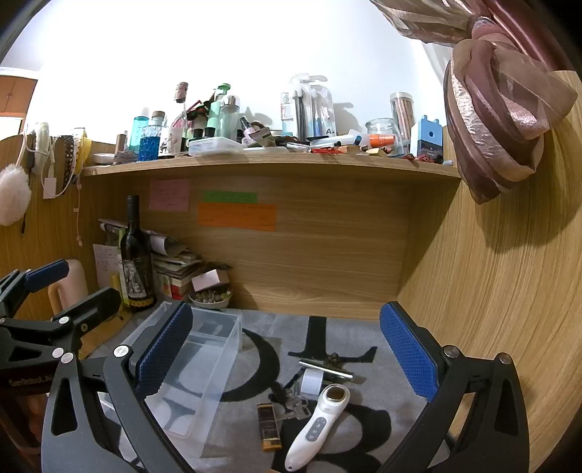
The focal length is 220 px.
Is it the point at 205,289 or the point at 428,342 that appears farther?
the point at 205,289

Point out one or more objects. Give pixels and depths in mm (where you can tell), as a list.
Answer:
- brown lighter (268, 425): 217 mm
- wooden wall (509, 291)
- metal clip (327, 365): 347 mm
- white tape roll (312, 382): 288 mm

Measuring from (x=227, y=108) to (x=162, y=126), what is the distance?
13.5 cm

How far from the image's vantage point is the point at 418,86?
40.9cm

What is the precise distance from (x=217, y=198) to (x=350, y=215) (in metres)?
0.325

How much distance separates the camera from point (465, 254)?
9.49 inches

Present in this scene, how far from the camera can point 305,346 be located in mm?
412

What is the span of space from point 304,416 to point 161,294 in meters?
0.424

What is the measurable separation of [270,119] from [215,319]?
0.467 m

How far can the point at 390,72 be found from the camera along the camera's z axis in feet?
1.365

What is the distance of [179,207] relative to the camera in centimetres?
55.8

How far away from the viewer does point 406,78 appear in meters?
0.411

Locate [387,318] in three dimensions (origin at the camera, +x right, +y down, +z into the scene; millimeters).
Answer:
(51, 38, 99)

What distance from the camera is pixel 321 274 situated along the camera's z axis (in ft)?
1.753

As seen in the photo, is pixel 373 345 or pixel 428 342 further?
pixel 373 345

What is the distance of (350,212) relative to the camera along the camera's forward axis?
19.51 inches

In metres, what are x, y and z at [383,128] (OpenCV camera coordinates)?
(0.179, -0.206, 0.346)

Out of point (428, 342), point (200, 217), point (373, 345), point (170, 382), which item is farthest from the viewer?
point (200, 217)
